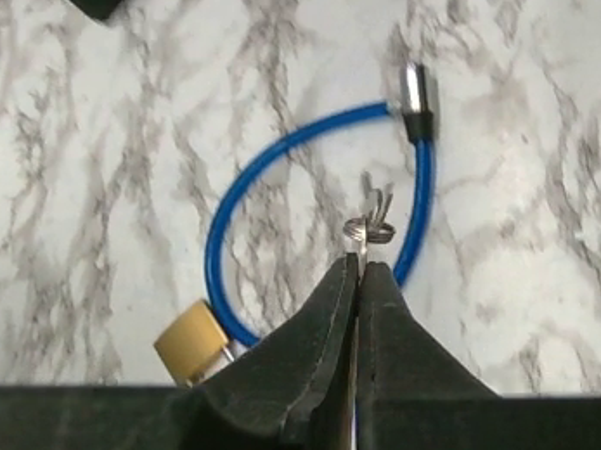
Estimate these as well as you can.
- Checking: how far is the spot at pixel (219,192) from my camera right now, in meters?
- ~0.602 meters
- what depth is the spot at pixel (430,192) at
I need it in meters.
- ~0.503 meters
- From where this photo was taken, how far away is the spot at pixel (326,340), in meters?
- ~0.099 meters
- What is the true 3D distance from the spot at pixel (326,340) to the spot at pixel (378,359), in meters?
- ~0.011 meters
